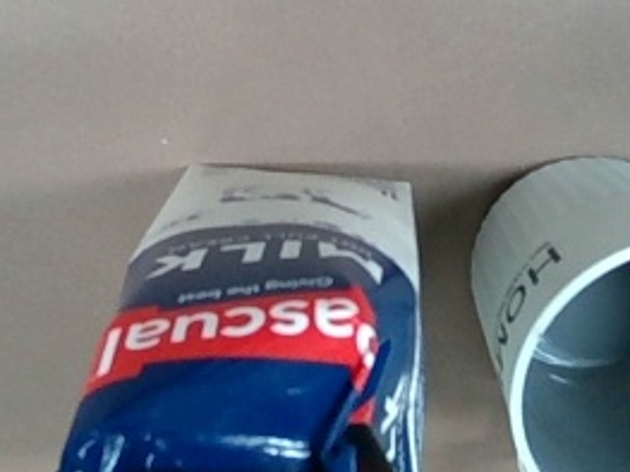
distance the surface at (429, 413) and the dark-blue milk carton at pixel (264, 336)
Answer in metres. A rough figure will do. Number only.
0.19
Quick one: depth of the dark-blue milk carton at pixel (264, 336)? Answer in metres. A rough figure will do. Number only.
0.16
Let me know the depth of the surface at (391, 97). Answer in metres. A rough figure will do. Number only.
0.30
